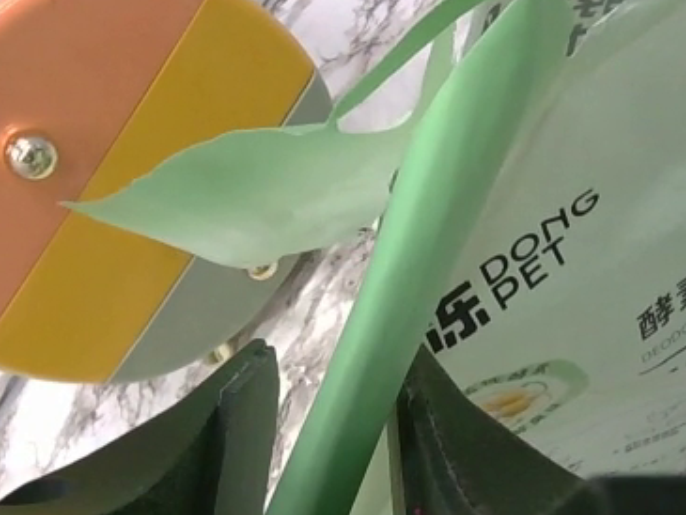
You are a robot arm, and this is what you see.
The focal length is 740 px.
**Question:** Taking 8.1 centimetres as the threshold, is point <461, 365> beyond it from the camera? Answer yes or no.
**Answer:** Yes

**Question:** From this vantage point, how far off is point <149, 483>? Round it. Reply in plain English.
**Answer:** Approximately 8 centimetres.

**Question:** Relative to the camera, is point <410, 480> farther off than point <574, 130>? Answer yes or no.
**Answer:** No

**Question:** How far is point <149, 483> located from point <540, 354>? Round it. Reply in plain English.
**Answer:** I'd say 13 centimetres.

